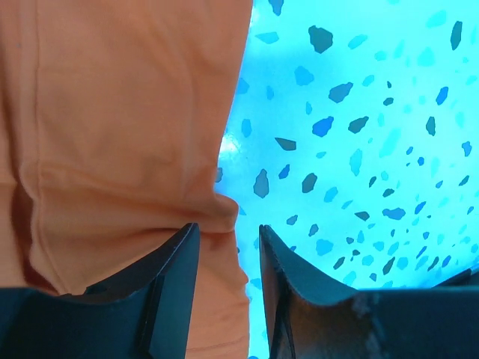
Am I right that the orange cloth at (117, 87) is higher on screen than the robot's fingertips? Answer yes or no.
yes
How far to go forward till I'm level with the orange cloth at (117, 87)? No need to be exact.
about 47mm
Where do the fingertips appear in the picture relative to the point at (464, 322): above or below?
above
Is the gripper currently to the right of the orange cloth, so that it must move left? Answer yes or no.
yes
